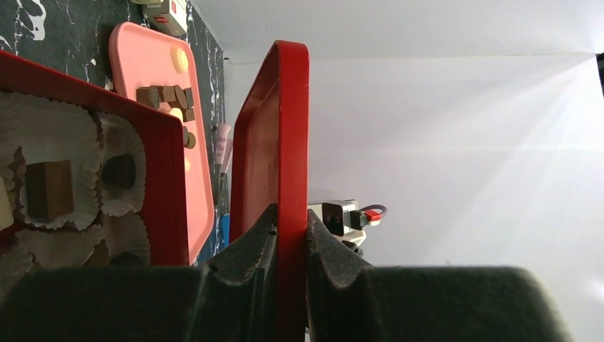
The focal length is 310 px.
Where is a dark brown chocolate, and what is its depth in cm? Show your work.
Location: (49, 190)
Edges: (47, 162), (51, 219)
Apparent size = sqrt((51 - 47)**2 + (219 - 162)**2) = 57 px
Actual size ~ 3.5 cm
Distance from the camera = focal length * actual size / apparent size = 310 * 3.5 / 57 = 19.0 cm
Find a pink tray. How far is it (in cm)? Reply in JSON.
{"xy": [139, 45], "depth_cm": 33.6}
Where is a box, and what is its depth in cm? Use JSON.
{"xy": [170, 21], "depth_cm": 36.4}
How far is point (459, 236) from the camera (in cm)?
78.0
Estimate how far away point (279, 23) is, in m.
0.631
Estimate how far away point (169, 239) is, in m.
0.294
